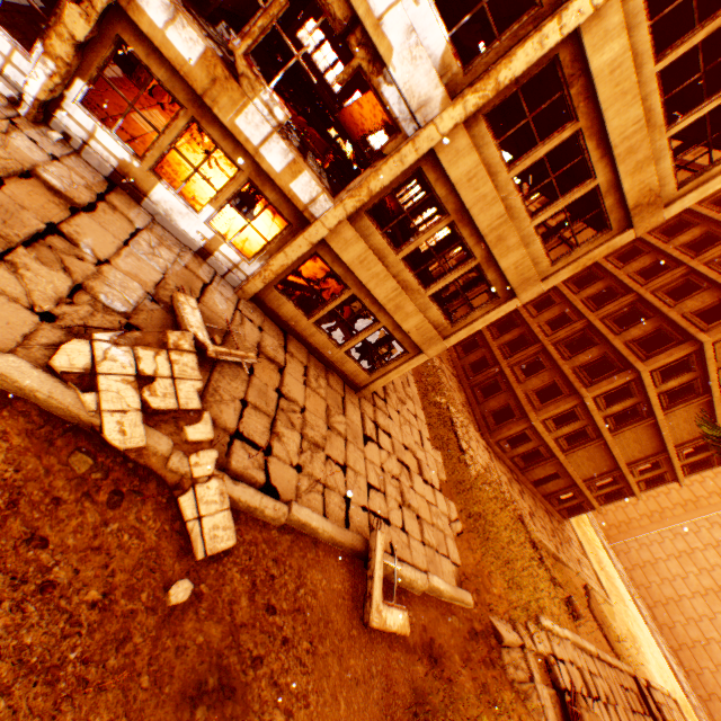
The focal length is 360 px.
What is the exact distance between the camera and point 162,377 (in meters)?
5.80

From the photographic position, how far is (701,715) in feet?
102

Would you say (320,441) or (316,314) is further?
(316,314)

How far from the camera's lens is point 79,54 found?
6.23 metres

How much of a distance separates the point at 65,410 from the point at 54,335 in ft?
3.84

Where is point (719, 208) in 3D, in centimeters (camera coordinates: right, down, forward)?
(2278, -962, 2289)

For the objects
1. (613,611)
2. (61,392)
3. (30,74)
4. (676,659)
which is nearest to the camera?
(61,392)

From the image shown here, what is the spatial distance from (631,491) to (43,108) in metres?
38.8

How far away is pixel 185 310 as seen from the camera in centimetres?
689

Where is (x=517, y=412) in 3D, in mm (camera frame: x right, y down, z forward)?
(10122, 3374, 23219)

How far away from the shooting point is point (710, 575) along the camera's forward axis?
40875 millimetres

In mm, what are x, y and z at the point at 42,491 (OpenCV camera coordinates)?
(-3604, 1486, 4082)

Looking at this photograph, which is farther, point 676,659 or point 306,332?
point 676,659

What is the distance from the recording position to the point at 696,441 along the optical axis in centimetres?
2467

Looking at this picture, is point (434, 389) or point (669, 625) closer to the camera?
point (434, 389)

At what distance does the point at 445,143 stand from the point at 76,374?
771 cm

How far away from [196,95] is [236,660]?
30.5ft

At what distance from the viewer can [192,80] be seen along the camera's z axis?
257 inches

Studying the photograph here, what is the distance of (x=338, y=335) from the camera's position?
474 inches

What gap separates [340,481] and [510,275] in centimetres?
683

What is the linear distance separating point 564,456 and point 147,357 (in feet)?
87.6

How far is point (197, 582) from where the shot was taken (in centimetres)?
493

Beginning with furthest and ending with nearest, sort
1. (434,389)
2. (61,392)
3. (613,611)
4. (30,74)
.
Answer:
(613,611)
(434,389)
(30,74)
(61,392)
